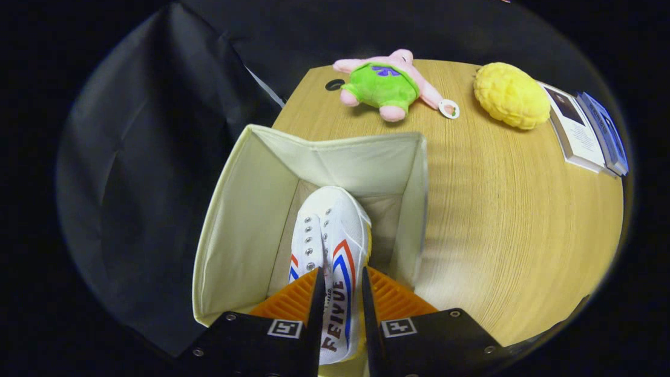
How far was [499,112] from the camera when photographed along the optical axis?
22.9 centimetres

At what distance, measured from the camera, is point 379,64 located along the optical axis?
0.914ft

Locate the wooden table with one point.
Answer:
(513,235)

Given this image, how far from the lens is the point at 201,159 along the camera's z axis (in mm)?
626

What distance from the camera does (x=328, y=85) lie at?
0.480 metres

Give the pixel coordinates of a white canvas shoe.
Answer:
(328, 247)

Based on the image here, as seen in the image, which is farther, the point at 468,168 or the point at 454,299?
the point at 468,168

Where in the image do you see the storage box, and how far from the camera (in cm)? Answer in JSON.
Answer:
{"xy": [235, 217], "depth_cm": 22.8}

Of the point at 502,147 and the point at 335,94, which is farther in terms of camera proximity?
the point at 335,94

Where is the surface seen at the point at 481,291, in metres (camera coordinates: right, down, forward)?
(0.208, 0.171, 0.188)

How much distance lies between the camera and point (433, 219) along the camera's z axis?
264mm

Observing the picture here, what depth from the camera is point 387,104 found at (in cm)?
30.0

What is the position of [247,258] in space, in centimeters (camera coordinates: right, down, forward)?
(-12.6, 11.4, 25.0)

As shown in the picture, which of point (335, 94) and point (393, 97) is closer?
point (393, 97)

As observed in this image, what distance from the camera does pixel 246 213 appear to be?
0.247 metres

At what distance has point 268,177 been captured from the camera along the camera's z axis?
0.899 feet

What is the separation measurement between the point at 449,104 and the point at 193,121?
0.791 metres

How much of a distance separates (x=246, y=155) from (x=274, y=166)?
0.057m

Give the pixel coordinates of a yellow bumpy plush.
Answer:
[510,96]

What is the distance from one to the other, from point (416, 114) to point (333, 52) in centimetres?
47.2

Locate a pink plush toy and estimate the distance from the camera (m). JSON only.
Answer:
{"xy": [386, 84], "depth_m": 0.282}

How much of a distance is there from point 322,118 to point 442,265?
414 millimetres
